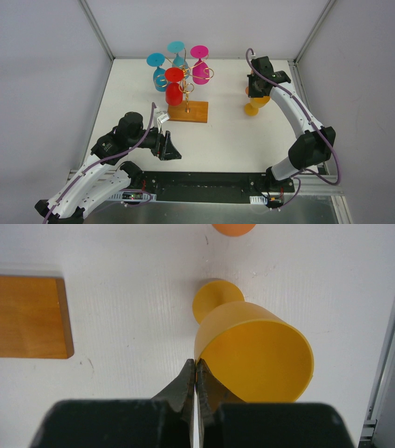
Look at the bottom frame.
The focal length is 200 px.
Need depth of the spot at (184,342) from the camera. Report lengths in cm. Estimated at 32.4 centimeters.
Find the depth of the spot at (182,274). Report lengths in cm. I'd say 29.4 centimeters.
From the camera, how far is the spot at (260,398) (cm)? 16.3 centimeters.
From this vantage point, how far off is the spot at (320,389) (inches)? I'd estimate 13.9 inches.
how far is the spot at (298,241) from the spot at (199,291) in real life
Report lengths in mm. Straight line: 157 millimeters.
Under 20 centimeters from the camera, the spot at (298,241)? no
